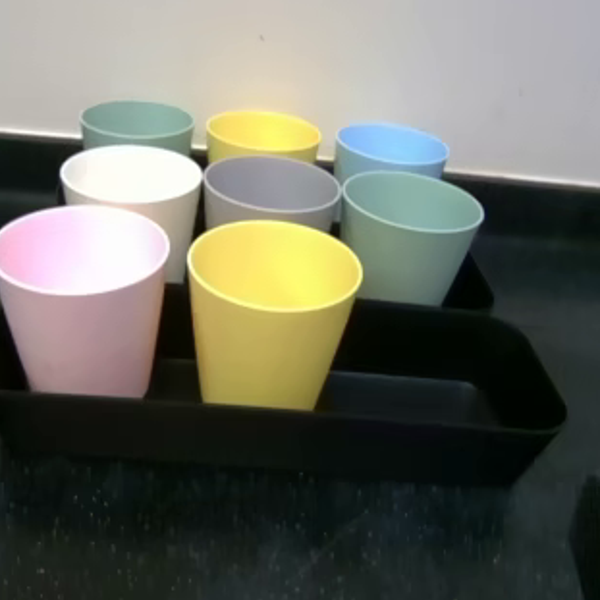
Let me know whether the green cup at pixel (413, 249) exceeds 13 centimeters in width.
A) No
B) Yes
A)
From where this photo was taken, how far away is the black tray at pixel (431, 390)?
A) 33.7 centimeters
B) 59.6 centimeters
A)
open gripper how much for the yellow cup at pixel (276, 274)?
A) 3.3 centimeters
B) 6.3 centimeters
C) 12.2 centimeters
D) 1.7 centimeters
B)
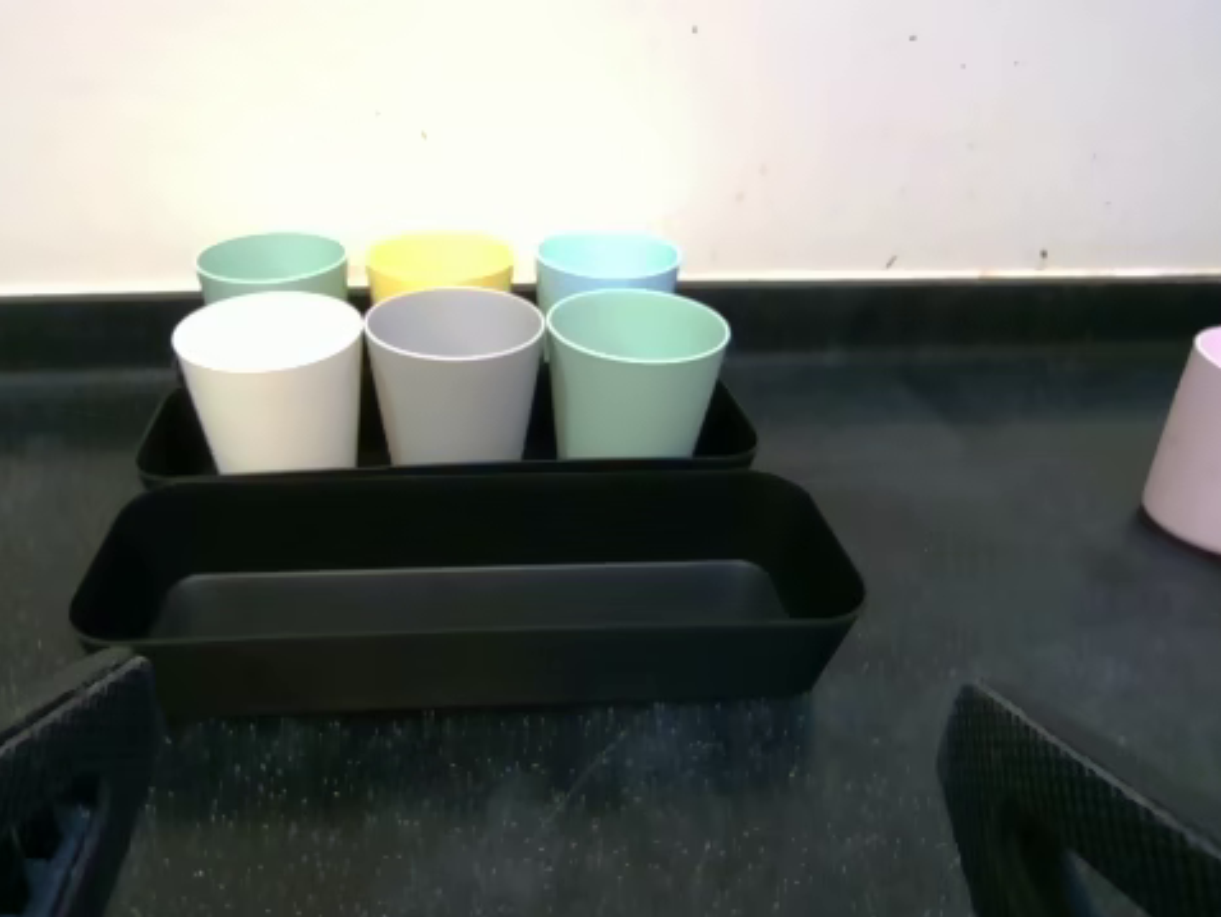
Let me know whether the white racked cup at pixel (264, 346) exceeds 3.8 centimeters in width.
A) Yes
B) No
A)
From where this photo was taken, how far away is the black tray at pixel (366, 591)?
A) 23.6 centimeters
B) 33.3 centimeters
B)
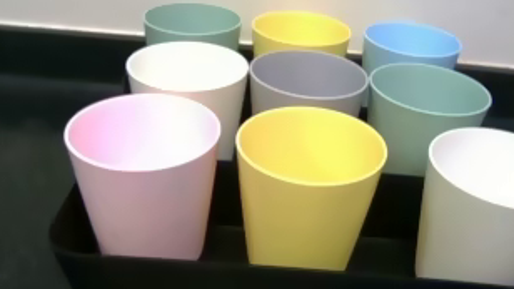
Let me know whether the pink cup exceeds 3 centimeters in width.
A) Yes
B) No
A)
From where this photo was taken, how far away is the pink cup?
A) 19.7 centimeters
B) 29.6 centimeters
B)
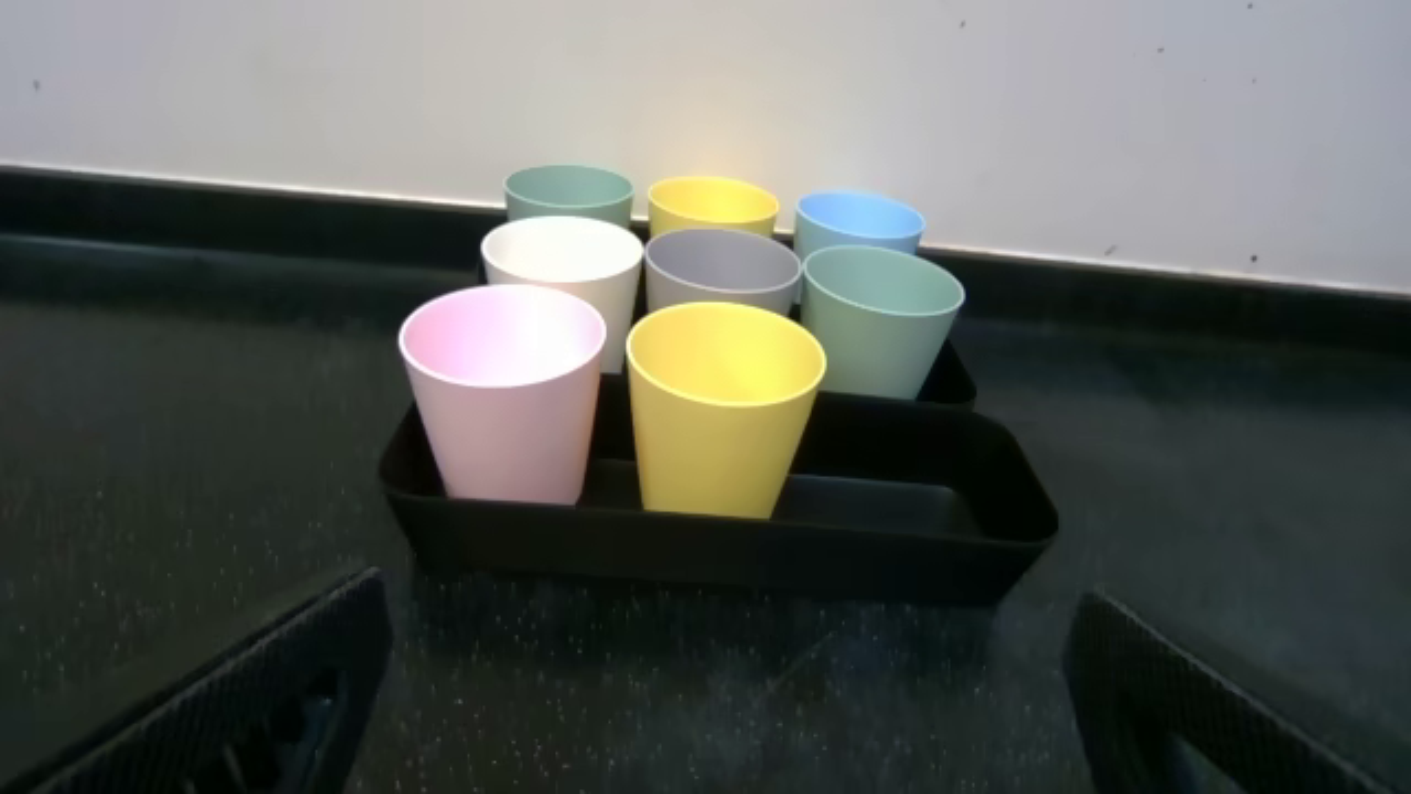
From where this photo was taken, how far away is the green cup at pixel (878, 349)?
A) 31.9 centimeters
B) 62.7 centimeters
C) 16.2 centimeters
A)
